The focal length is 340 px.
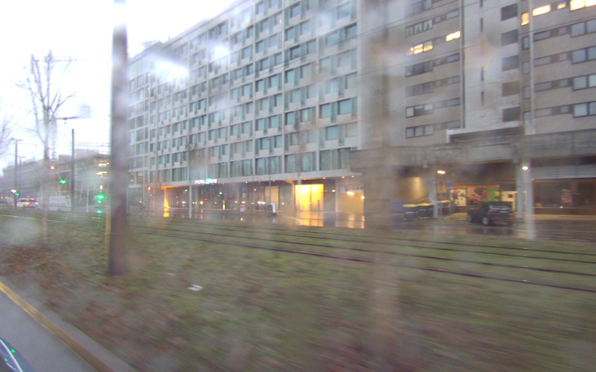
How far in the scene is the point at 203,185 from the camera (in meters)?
57.3

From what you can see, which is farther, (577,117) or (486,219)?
(577,117)

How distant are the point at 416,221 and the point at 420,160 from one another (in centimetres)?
726

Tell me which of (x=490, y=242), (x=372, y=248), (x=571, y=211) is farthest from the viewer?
(x=571, y=211)

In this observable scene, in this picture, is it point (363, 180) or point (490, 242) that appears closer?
point (490, 242)

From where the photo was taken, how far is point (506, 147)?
28.9 metres

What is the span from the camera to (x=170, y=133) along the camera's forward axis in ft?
211

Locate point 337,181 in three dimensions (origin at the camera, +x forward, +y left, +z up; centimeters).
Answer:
(4309, -497, 59)

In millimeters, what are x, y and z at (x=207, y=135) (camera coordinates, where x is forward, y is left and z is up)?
(57062, 15293, 8277)

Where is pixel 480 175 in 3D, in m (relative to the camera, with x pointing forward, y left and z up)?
(36.52, -19.05, 1.04)

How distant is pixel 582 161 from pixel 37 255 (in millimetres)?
39531

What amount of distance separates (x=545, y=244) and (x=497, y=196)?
27584mm

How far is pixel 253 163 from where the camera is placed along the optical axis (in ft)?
163

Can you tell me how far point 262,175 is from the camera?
162 ft

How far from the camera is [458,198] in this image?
3776 cm

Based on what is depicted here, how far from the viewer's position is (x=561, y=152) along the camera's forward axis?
2657 centimetres

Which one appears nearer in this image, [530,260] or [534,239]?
[530,260]

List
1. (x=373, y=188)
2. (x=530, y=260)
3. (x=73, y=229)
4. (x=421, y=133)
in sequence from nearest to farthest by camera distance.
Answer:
(x=530, y=260) < (x=73, y=229) < (x=373, y=188) < (x=421, y=133)

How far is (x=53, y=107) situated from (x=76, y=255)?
4313mm

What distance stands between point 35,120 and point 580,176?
34.3 meters

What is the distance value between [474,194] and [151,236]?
34.2 metres

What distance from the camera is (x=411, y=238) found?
11.9m

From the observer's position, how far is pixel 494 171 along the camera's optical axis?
3567cm
